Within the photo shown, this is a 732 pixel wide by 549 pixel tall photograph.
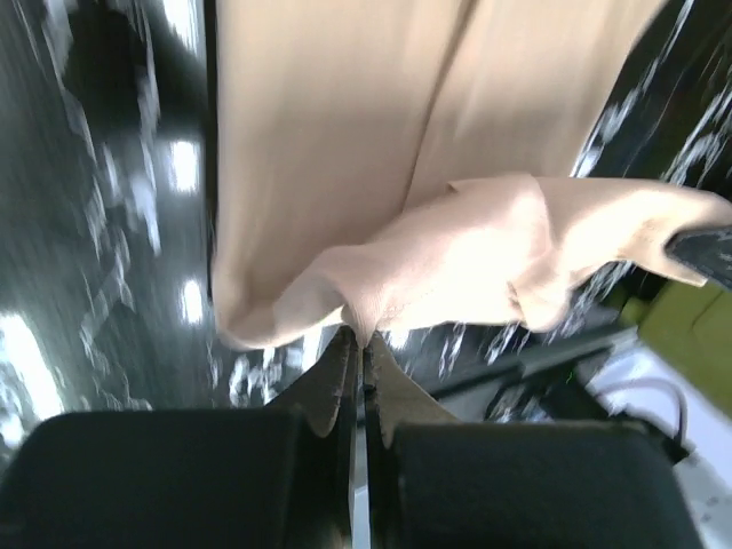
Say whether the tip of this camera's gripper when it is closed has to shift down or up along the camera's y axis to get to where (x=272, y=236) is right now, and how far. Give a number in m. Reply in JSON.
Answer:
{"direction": "up", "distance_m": 0.039}

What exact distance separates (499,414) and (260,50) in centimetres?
46.6

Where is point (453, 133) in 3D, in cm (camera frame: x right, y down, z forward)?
(4.1, -7.0, 21.3)

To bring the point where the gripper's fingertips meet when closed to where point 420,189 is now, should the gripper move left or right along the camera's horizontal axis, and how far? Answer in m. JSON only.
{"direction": "right", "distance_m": 0.029}

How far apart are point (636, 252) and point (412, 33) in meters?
0.148

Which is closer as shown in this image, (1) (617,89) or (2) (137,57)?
(2) (137,57)

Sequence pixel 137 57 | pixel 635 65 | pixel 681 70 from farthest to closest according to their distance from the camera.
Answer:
pixel 681 70 → pixel 635 65 → pixel 137 57

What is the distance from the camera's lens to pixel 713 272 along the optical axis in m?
0.199

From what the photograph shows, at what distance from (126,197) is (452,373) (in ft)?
1.021

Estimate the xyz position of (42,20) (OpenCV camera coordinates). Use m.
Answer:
(-0.090, -0.072, 0.122)

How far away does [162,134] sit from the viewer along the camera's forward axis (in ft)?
0.512

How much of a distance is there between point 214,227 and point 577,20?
0.634 ft

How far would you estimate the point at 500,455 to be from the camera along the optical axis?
0.104ft

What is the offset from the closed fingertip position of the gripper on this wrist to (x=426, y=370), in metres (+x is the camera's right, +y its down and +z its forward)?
(0.050, 0.056, 0.221)

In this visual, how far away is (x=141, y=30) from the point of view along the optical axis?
0.440ft

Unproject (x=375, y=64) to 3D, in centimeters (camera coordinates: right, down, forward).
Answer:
(0.3, -8.2, 17.0)

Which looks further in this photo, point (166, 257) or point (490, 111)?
point (490, 111)

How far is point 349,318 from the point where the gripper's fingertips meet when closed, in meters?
0.016

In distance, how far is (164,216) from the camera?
17.6 cm

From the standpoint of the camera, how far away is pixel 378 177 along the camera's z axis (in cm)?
21.2

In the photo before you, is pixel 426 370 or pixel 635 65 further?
pixel 426 370

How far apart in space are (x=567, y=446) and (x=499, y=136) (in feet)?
0.731

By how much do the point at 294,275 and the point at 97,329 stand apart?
0.299ft

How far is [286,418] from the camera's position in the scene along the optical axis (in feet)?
0.116

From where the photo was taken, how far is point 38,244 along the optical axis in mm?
159

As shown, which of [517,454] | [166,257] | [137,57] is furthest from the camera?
[166,257]

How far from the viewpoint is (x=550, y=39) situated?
0.683 ft
